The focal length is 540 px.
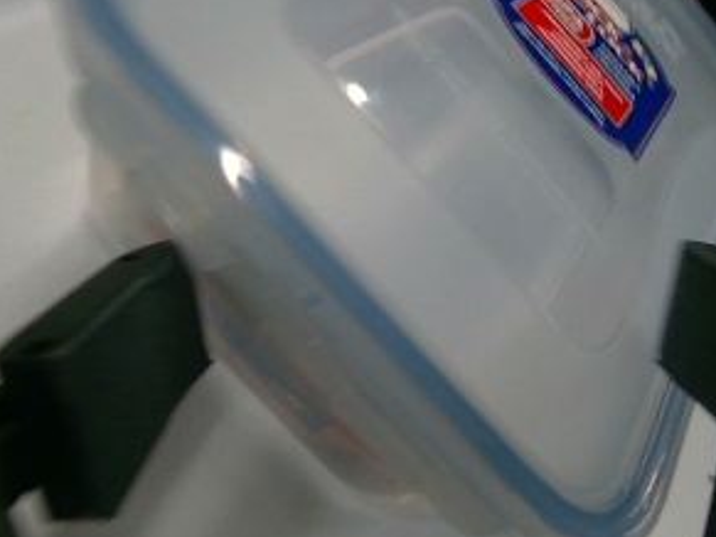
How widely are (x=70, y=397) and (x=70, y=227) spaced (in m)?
0.08

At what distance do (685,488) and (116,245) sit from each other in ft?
0.64

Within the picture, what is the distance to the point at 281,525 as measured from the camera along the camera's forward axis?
0.12m

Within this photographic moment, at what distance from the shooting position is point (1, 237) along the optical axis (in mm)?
124

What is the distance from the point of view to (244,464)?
12.3 cm

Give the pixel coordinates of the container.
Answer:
(429, 230)

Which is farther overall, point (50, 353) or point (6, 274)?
point (6, 274)

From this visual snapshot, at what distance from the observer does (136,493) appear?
4.42 inches

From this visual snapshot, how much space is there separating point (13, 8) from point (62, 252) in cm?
7.3

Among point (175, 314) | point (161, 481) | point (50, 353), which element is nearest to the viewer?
point (50, 353)

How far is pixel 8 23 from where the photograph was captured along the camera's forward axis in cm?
14.7

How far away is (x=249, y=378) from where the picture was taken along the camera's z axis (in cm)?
12.7

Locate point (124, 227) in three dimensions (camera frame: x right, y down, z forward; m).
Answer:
(-0.057, -0.010, 0.134)

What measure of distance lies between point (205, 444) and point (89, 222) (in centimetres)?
6.0

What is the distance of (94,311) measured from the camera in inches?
2.92

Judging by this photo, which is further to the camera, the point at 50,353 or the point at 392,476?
the point at 392,476

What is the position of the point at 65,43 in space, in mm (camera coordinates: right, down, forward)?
(-76, -59, 146)

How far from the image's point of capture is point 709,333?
0.268 feet
